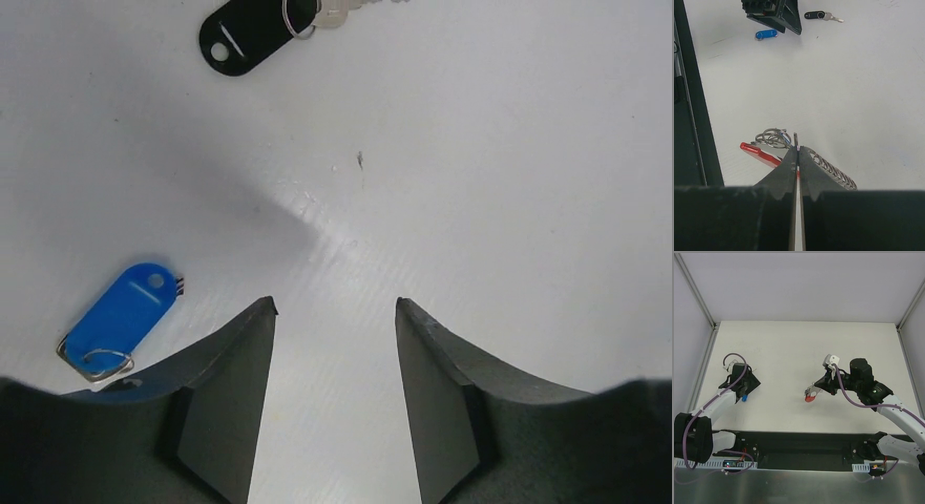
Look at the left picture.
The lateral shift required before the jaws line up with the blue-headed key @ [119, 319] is eight centimetres to the left.
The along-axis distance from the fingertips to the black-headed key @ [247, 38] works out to seven centimetres.
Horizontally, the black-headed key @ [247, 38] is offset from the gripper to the left.
